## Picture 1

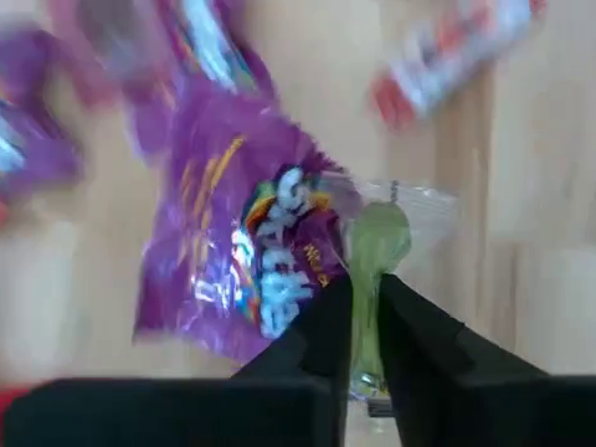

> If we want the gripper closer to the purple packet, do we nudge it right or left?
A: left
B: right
A
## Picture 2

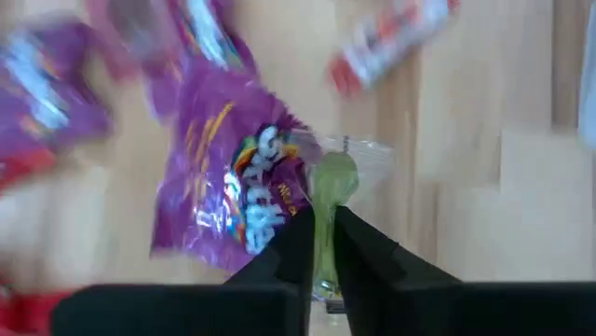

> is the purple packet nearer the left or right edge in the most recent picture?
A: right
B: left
B
